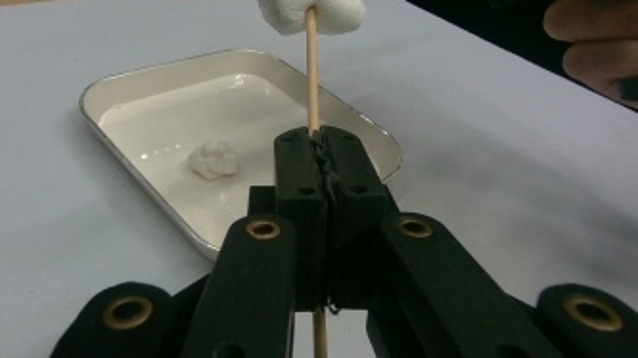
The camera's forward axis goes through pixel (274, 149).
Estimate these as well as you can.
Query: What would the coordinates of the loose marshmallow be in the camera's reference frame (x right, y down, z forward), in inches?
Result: (-1.3, 0.2, 8.8)
